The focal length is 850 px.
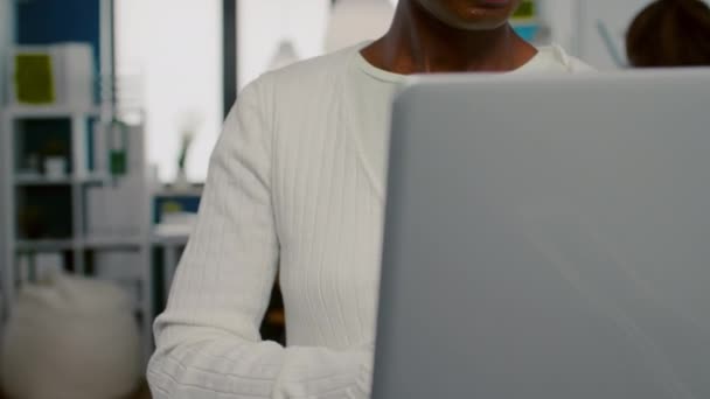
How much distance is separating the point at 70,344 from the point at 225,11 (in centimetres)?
257

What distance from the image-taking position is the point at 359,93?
2.48 ft

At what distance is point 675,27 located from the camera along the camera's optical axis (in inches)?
62.4

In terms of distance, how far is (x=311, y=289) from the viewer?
2.19 ft

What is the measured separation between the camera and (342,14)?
10.3 feet

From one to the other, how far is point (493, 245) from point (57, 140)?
471 cm

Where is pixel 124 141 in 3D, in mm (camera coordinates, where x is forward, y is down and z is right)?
(4566, -309, -1235)

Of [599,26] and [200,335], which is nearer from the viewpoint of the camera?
[200,335]

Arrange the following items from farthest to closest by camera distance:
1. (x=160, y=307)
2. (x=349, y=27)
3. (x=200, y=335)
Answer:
(x=160, y=307) > (x=349, y=27) > (x=200, y=335)

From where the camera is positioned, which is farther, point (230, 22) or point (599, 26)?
point (230, 22)

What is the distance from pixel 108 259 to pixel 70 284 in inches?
26.7

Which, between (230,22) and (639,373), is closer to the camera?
(639,373)

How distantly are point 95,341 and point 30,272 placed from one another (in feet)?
2.97

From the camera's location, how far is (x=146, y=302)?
461 centimetres

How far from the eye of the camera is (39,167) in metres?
4.66

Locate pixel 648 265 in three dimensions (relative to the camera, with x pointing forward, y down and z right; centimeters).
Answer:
(30, 2, 10)

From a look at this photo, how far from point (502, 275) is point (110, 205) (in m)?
4.44

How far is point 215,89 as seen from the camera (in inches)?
216

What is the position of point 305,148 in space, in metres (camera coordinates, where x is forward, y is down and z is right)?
(0.73, -0.04, -0.04)

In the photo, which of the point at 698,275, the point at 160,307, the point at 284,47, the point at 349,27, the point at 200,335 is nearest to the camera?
the point at 698,275

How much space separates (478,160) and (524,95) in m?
0.03

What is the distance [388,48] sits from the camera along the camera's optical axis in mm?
796

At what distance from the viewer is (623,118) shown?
30cm
